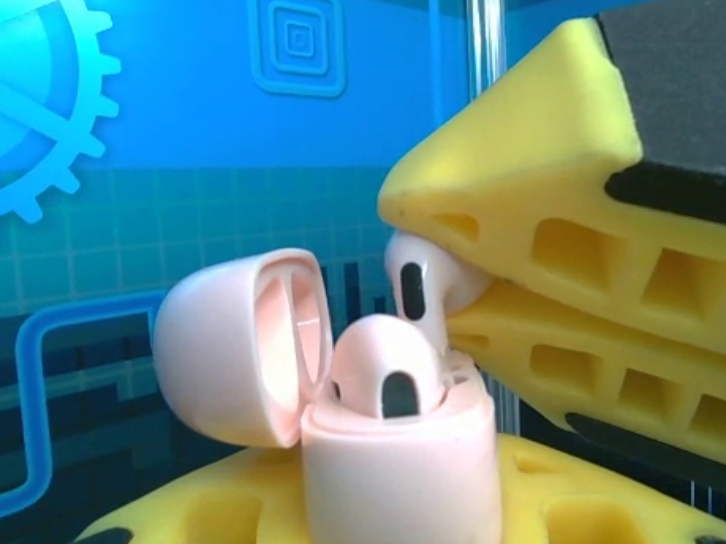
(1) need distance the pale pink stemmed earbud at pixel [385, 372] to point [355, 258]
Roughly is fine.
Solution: Looks like 63 cm.
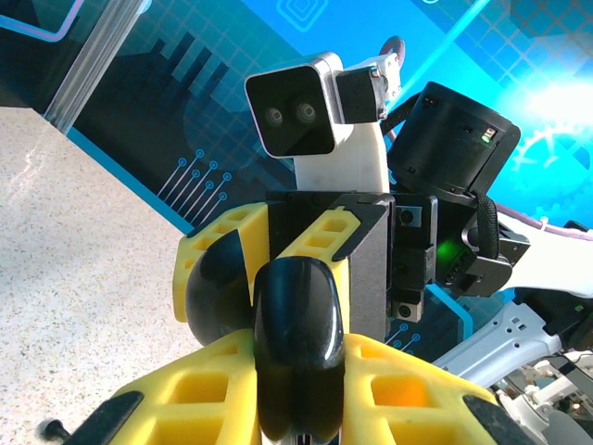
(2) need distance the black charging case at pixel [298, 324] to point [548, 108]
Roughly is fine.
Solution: Looks like 76 cm.
